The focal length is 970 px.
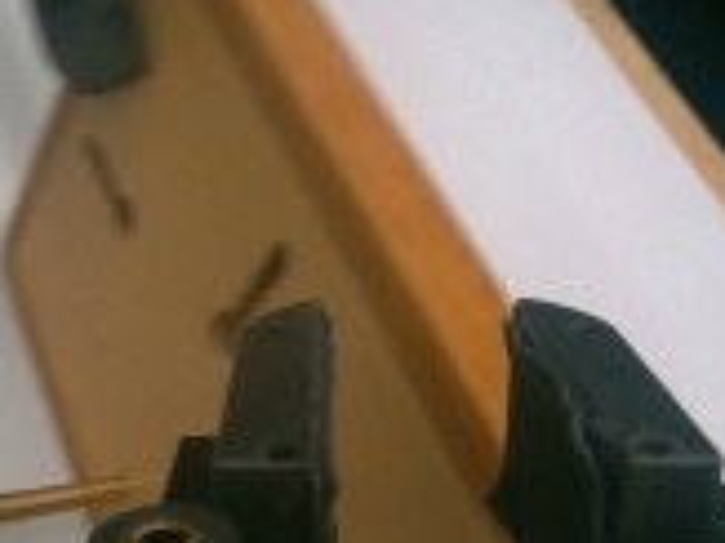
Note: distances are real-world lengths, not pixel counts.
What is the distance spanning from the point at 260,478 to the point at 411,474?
53 millimetres

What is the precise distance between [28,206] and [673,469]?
0.665 ft

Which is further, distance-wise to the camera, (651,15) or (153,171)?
(651,15)

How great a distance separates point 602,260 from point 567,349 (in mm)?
339

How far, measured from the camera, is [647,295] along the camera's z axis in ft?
1.383

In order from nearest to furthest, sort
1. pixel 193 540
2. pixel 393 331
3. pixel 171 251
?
pixel 193 540
pixel 393 331
pixel 171 251

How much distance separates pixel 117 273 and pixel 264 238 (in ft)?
0.182

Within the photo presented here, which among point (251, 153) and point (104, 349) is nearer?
point (251, 153)

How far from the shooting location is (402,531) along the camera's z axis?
125 millimetres

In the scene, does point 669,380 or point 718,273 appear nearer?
point 669,380

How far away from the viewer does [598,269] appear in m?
0.416

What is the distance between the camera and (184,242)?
0.615 ft

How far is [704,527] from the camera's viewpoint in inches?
2.86

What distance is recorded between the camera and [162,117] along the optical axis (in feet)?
0.631

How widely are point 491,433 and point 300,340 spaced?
0.026 meters

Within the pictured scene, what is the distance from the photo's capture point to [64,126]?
225 mm

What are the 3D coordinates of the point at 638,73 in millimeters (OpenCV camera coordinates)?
(172, -123, 616)

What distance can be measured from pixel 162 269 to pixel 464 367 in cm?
9.7

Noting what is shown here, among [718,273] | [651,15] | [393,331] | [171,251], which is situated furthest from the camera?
[651,15]

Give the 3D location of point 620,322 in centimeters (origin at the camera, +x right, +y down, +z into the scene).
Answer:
(10.5, 2.1, 39.6)

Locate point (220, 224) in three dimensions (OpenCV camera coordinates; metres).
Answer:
(-0.026, -0.008, 0.178)

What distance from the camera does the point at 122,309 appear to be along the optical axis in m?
0.209

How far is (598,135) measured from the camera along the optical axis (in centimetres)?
50.1
